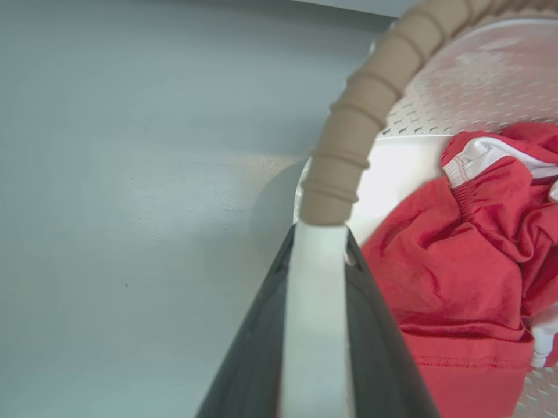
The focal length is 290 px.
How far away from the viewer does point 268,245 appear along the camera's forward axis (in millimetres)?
207

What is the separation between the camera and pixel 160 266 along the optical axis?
7.70 inches

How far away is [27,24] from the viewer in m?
0.173

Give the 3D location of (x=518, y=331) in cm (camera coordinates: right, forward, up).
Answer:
(14.7, 15.1, -7.6)

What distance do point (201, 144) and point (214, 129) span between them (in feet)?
0.043

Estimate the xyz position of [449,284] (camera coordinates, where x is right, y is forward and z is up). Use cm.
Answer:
(10.4, 16.0, -4.6)

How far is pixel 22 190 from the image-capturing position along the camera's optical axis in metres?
0.179

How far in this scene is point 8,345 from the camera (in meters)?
0.182

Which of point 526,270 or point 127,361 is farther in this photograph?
point 127,361

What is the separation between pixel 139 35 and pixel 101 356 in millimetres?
204

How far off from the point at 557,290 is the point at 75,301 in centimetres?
29.9

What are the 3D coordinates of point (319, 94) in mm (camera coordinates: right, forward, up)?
(30, 205, 82)

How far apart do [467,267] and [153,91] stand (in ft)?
0.732

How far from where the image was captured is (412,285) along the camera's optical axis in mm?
168

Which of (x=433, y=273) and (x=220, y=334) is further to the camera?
(x=220, y=334)

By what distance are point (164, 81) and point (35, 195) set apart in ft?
0.332

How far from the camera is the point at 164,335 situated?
19.8 centimetres

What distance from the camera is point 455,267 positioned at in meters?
0.160

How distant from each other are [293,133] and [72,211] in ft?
0.481

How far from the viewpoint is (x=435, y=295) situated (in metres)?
0.162
